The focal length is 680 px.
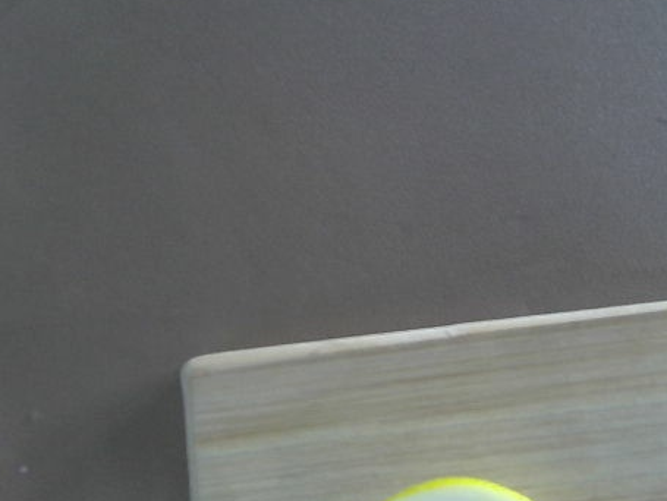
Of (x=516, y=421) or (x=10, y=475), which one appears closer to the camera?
(x=516, y=421)

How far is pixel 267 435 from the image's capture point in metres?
0.164

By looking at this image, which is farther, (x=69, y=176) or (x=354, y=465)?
(x=69, y=176)

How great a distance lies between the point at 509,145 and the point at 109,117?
0.111m

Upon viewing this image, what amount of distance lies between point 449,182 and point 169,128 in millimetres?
78

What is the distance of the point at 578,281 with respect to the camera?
0.176 m

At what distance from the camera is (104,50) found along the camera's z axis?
0.633 feet

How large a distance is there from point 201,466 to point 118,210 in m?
0.072

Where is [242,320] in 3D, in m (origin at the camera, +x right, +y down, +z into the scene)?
(-0.024, 0.018, 0.183)

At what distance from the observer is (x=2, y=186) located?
0.629ft

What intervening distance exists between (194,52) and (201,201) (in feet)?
0.139

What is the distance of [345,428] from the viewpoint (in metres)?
0.162

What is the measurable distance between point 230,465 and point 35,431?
2.27 inches

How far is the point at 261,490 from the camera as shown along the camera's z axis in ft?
0.533

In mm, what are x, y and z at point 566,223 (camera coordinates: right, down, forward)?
(63, -7, 178)

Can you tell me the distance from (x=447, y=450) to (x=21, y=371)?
11.4 centimetres

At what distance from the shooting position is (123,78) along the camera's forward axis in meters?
0.192

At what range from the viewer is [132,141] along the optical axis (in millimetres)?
190

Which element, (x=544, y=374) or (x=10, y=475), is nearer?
(x=544, y=374)

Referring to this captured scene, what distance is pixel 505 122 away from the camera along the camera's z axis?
0.182 meters

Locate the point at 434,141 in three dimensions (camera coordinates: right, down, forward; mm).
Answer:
(28, -30, 183)
